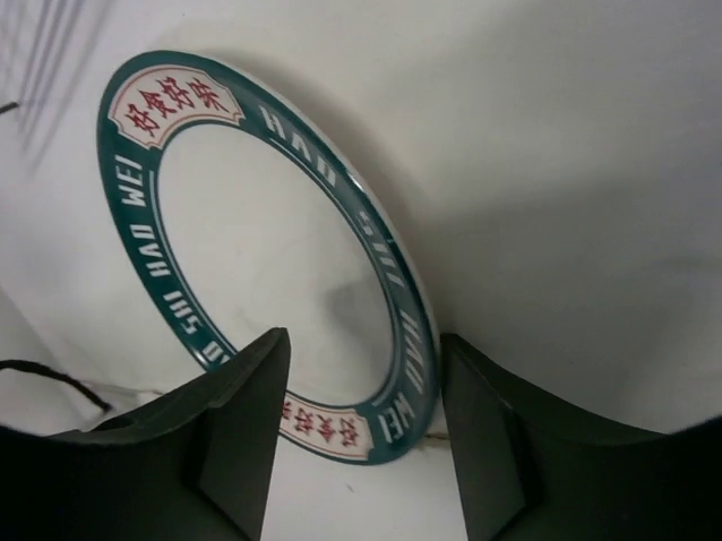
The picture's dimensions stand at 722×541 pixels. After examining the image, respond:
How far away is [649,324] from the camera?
100 millimetres

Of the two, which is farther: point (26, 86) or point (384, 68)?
point (26, 86)

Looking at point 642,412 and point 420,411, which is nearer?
point 642,412

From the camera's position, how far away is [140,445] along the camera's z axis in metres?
0.055

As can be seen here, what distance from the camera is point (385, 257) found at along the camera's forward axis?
4.99 inches

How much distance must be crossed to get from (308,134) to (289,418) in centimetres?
15.6

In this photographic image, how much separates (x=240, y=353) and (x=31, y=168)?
284mm

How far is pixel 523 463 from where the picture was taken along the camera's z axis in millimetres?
70

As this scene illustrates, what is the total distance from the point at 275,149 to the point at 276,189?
0.015 metres

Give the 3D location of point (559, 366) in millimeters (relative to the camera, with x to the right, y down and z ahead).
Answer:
(54, 26, 120)

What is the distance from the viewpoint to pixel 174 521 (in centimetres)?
6.4

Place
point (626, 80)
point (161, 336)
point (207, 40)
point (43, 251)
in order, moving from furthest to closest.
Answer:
point (43, 251) → point (161, 336) → point (207, 40) → point (626, 80)

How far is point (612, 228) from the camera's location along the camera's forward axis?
0.309ft

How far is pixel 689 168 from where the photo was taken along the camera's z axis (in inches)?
3.18

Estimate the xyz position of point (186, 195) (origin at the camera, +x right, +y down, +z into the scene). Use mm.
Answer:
(-73, -31, 187)

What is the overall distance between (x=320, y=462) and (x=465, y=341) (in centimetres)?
14.9

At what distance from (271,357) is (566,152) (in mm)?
89

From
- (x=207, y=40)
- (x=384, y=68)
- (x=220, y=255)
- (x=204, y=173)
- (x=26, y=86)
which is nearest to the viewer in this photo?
(x=384, y=68)

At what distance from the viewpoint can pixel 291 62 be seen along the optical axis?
12.5 centimetres

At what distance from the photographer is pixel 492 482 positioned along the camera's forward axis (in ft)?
0.285

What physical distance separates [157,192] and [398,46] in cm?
13.9

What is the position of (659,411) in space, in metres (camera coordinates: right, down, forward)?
(0.075, 0.035, 0.108)
